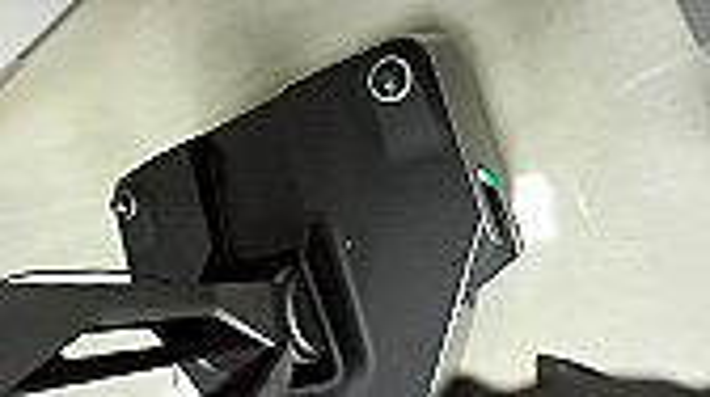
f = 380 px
**Please compare the spot at pixel x=433, y=187 and the spot at pixel x=133, y=78 and say which is nearer to the camera.**
The spot at pixel x=433, y=187.

**73 cm: is the spot at pixel x=226, y=310 farther than that from the camera? Reply YES or NO.**
NO.

**What is the direct line distance between the spot at pixel x=162, y=44 and the spot at pixel x=226, y=310, in cm? Round it.**
About 86 cm.

**Camera-to-spot at pixel x=162, y=44 range, in cm? Round it.**
About 96 cm.

